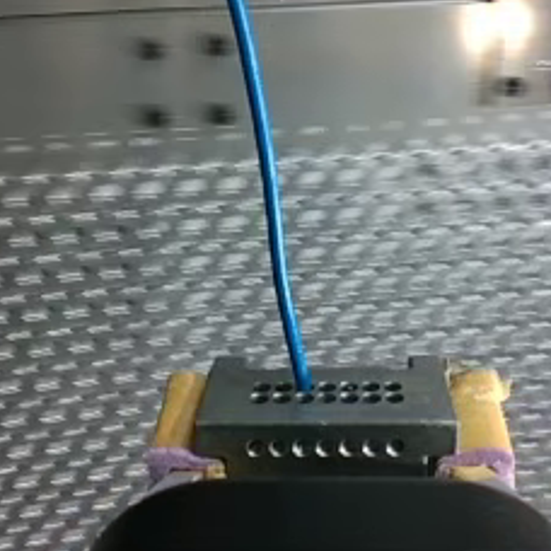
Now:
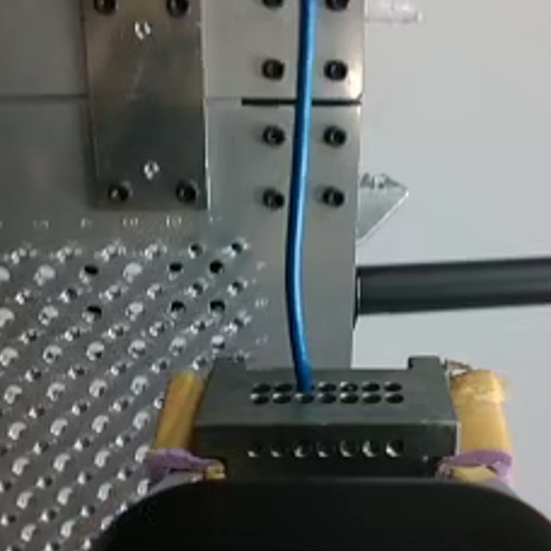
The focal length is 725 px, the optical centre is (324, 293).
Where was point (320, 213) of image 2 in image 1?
out of view
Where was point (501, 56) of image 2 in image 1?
out of view
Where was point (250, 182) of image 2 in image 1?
out of view
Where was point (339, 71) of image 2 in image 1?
out of view
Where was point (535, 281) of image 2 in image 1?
out of view
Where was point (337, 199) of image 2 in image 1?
out of view
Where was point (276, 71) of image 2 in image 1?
out of view
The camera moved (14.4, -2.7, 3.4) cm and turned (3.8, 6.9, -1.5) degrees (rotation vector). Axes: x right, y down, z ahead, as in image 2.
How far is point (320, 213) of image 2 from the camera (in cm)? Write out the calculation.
Same point in image 1: out of view, so can't triangulate
Estimated depth ≈ 36.4 cm
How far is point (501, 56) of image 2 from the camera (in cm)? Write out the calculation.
Same point in image 1: out of view, so can't triangulate
Estimated depth ≈ 38.9 cm
